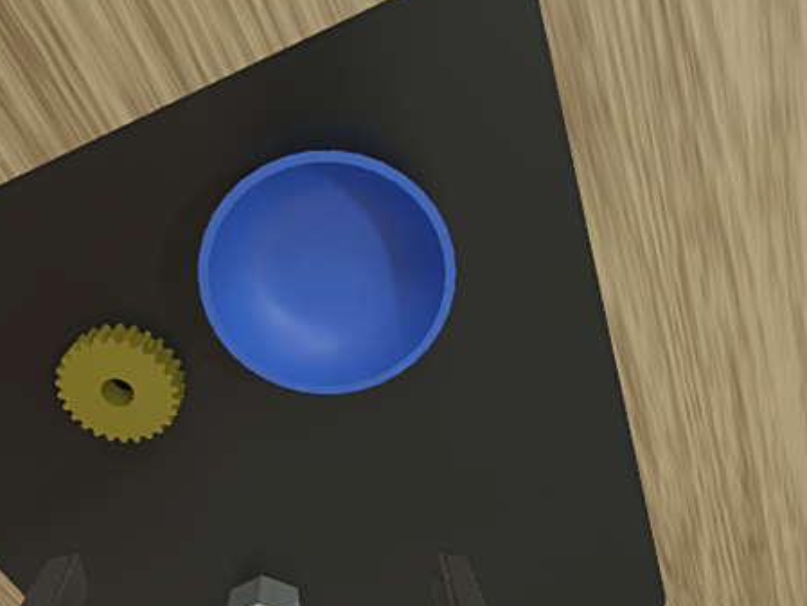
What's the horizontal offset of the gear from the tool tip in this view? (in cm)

6.5 centimetres left

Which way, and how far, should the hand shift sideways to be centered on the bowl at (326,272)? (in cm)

1.5 centimetres right

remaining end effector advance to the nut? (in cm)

10.8 centimetres

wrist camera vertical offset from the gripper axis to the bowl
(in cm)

1.5 centimetres up

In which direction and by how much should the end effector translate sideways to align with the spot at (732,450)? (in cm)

18.3 centimetres right

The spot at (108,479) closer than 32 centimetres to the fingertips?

yes

